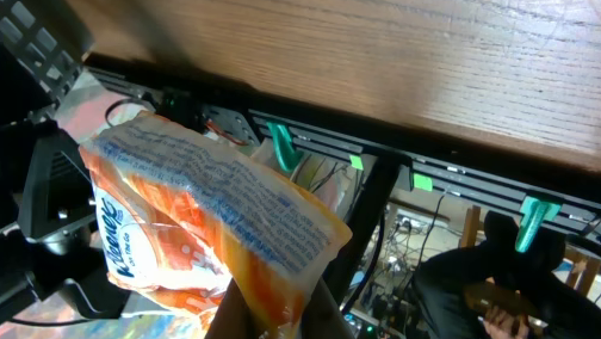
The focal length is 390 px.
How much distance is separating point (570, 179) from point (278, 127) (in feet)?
0.841

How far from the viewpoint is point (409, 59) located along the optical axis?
0.867 ft

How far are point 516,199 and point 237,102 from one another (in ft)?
0.928

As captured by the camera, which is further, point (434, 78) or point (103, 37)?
point (103, 37)

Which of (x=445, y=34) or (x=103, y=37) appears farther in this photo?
(x=103, y=37)

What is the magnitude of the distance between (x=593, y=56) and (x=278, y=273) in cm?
21.3

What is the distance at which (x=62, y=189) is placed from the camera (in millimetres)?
250

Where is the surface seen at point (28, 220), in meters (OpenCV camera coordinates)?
(-0.178, 0.033, 0.238)

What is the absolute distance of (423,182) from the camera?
0.390 metres

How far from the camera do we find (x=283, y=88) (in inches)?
14.92

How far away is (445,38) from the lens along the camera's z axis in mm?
236

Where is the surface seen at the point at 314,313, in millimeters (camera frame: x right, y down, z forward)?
(2, 26, 71)

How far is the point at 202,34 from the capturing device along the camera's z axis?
14.26 inches

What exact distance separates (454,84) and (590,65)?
7.3 cm

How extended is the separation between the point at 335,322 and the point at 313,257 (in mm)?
13

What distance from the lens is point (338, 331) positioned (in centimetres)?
6.7

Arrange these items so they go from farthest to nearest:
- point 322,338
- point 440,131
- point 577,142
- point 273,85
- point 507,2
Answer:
point 273,85
point 440,131
point 577,142
point 507,2
point 322,338

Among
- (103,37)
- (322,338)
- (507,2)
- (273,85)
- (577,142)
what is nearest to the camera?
(322,338)

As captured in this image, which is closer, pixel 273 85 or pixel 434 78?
pixel 434 78

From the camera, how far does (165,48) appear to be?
0.424 meters

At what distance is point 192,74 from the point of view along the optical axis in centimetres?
45.1

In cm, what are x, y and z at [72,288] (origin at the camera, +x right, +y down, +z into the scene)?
(-22.3, 11.6, 36.1)

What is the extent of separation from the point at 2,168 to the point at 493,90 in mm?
346
